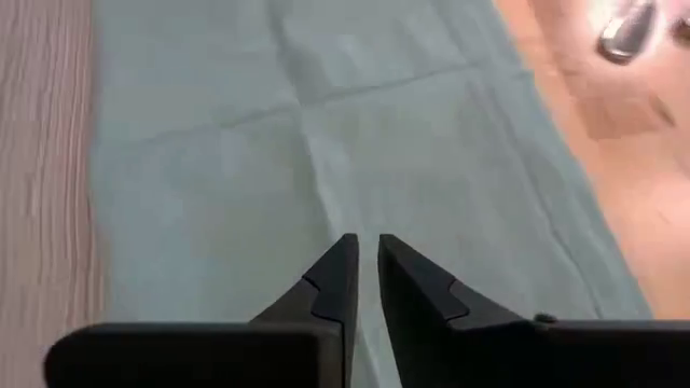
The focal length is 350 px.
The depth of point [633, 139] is 18.1 centimeters.
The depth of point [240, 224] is 16.7 centimeters.
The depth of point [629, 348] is 3.4 centimeters.
